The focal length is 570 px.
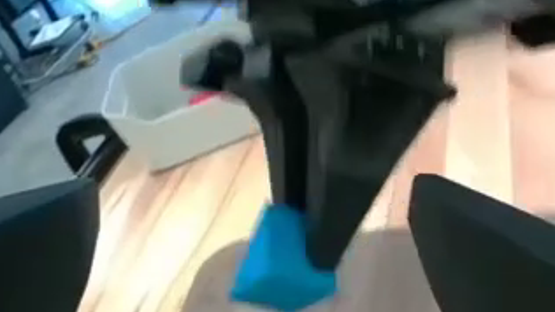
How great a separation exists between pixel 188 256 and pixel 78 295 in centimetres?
37.0

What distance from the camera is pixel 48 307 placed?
83 mm

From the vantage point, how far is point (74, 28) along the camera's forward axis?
4.007 m

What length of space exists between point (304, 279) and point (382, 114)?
2.46 inches

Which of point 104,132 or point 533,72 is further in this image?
point 104,132

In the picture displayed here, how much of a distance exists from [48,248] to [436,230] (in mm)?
64

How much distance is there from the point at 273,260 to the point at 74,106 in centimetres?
321.9

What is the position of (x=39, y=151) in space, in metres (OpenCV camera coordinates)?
(-1.248, -0.019, 2.856)

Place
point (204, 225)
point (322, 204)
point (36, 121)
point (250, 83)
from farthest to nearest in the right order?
point (36, 121), point (204, 225), point (250, 83), point (322, 204)

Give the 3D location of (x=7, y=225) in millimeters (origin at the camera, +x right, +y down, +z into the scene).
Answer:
(-36, 9, 73)

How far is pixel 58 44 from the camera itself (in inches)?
155.95

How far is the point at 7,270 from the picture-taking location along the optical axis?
0.070m

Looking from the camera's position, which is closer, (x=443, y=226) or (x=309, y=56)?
(x=443, y=226)

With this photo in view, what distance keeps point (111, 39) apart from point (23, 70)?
67.9cm

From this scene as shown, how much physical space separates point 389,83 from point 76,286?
13.4cm

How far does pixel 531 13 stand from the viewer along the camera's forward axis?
0.166 meters

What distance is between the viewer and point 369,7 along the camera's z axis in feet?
0.635

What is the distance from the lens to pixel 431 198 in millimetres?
103

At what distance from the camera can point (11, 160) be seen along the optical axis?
2905 millimetres

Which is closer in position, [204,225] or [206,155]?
[204,225]

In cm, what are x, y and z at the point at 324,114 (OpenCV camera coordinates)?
(1.5, -1.5, 20.3)

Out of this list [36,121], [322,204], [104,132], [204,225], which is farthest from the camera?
[36,121]

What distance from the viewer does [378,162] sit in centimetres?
20.3
